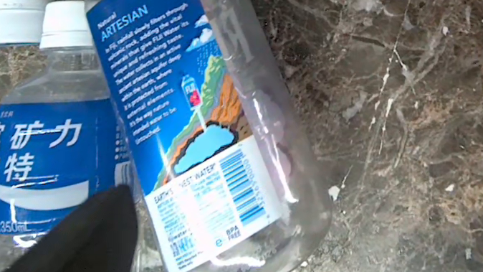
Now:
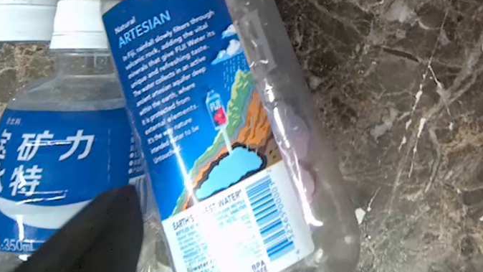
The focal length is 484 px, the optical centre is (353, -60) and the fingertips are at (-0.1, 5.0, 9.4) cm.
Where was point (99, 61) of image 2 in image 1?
[86, 58]
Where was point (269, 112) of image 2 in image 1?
[244, 97]
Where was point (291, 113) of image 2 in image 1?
[268, 101]
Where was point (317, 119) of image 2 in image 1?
[292, 105]
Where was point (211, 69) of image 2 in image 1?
[186, 56]
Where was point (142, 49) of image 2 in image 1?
[123, 41]
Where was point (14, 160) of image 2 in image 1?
[8, 149]
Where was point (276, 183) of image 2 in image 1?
[247, 156]
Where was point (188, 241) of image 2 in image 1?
[168, 213]
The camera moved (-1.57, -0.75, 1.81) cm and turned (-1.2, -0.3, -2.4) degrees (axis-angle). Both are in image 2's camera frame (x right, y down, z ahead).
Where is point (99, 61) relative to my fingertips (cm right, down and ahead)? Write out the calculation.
In image 1: (86, 58)
Lens distortion: small
Without the rotation = (86, 58) rotated by (1.2, 0.3, 2.4) degrees = (86, 36)
Shift in y = 36 − 61 = -25 px
Pixels from centre = 36 − (-60) = 96 px
Depth = (focal length × move down − pixels from centre × move ahead) ÷ shift = (484 × (-0.75) − 96 × 1.81) ÷ (-25) = (-363 − 173.76) ÷ (-25) = -536.76 ÷ (-25) = 21.5 cm
Right of the camera ≈ -11.3 cm
Down from the camera ≈ 5.0 cm
From the fingertips = (right, down, depth) − fingertips = (-11.3, 5.0, 21.5) − (-0.1, 5.0, 9.4) = (-11.2, 0.0, 12.1) cm
Would closing now pinch that exact spot? no
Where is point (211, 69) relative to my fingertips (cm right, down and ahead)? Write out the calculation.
In image 1: (186, 56)
Lens distortion: small
Without the rotation = (186, 56) rotated by (1.2, 0.3, 2.4) degrees = (185, 38)
Shift in y = 38 − 69 = -31 px
Pixels from centre = 38 − (-60) = 98 px
Depth = (focal length × move down − pixels from centre × move ahead) ÷ shift = (484 × (-0.75) − 98 × 1.81) ÷ (-31) = (-363 − 177.38) ÷ (-31) = -540.38 ÷ (-31) = 17.4 cm
Right of the camera ≈ -5.1 cm
Down from the camera ≈ 4.3 cm
From the fingertips = (right, down, depth) − fingertips = (-5.1, 4.3, 17.4) − (-0.1, 5.0, 9.4) = (-5.0, -0.7, 8.0) cm
Would closing now pinch that exact spot? no
